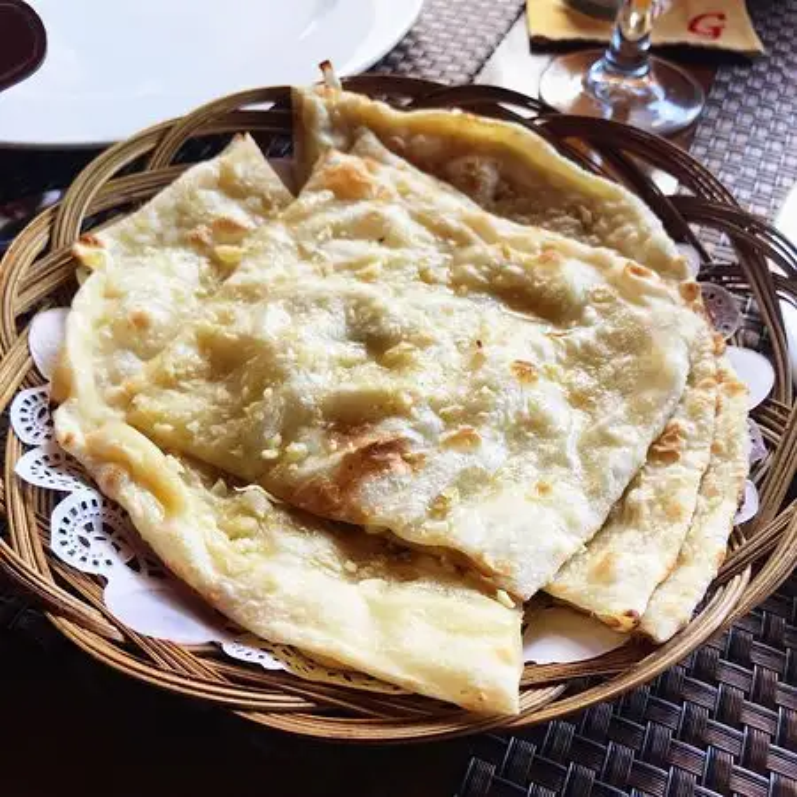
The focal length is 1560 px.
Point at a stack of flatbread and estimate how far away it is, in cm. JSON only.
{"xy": [410, 395], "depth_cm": 47.0}
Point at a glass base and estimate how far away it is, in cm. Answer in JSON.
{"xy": [624, 92], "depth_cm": 66.3}
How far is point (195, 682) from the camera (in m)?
0.395
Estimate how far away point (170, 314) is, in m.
0.503
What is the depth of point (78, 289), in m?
0.502
